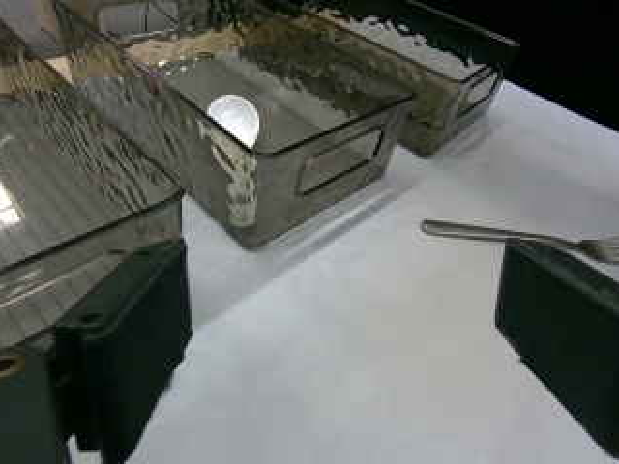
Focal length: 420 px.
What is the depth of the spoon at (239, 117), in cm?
35.7
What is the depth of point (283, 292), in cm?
25.5
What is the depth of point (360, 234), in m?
0.303
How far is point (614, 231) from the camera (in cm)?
35.9
